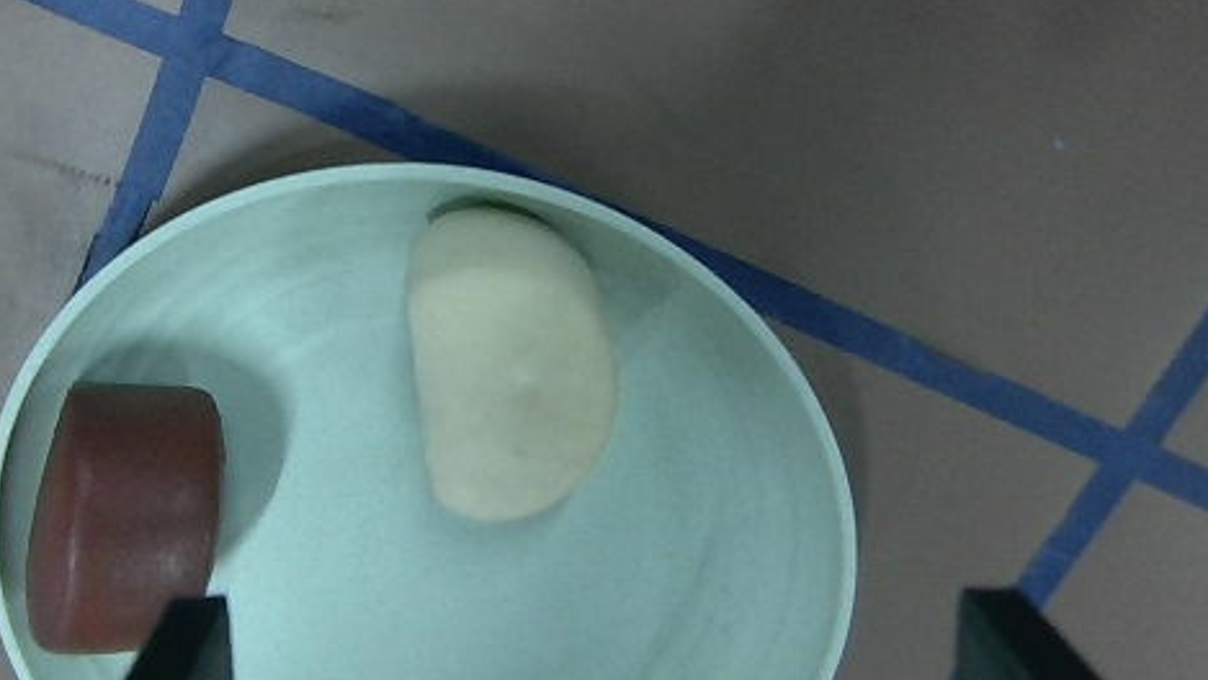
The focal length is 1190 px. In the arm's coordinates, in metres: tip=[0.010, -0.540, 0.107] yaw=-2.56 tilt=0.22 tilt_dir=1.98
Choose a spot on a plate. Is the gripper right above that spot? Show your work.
Plate: at (627, 647)
Going straight down, the gripper lands at: (571, 354)
Offset right in the image ≈ 0.016 m
Offset up in the image ≈ -0.098 m
Image right, in the arm's axes = (cos(yaw), sin(yaw)) = (cos(-2.56), sin(-2.56)) = (-0.836, -0.549)
Image up, in the arm's axes = (-sin(yaw), cos(yaw)) = (0.549, -0.836)
Move = offset right × image right + offset up × image up = 0.016 × (-0.836, -0.549) + (-0.098) × (0.549, -0.836) = (-0.067, 0.073) m
New position = tip + move = (0.010, -0.540) + (-0.067, 0.073) = (-0.057, -0.467) m
Distance to move = √((-0.067)² + 0.073²) = 0.099 m
Lined up (within 0.02 m)? 0.099 ≥ 0.02, so no
